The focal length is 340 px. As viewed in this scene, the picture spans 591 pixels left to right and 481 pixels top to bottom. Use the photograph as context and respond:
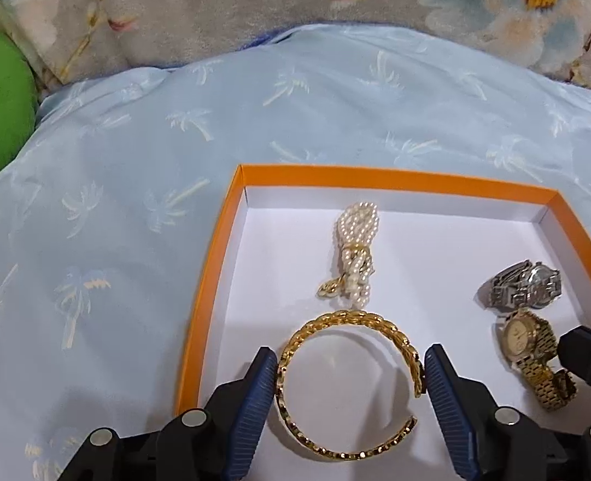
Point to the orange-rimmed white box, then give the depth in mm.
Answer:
(209, 291), 136 mm

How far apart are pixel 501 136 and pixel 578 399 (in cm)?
21.7

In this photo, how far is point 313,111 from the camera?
10.32 inches

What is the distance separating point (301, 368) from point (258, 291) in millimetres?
45

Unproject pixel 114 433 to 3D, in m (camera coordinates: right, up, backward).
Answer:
(-0.050, -0.049, -0.069)

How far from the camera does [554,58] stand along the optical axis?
0.281 m

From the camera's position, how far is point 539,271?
0.146 m

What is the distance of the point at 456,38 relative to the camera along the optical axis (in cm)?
30.0

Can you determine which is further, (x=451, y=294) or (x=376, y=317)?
(x=451, y=294)

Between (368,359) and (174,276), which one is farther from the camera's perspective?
(174,276)

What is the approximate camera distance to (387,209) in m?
0.197

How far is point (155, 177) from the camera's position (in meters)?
0.220

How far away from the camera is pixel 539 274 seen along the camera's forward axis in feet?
0.475

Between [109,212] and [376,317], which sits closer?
[376,317]

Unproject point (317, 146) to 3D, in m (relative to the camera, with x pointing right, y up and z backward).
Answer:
(0.015, 0.070, -0.244)

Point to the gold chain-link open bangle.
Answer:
(349, 385)

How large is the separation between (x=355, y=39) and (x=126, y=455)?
13.82 inches

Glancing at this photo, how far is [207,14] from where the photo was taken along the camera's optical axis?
0.300 meters

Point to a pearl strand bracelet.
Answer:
[357,248]

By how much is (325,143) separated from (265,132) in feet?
0.155
